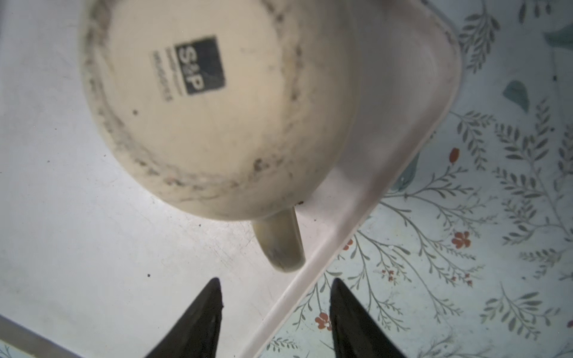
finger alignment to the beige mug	Left 0.6 in / up 3.3 in
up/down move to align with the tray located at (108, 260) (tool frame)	Down 1.7 in
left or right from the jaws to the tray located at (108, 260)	Left
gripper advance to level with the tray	2.1 in
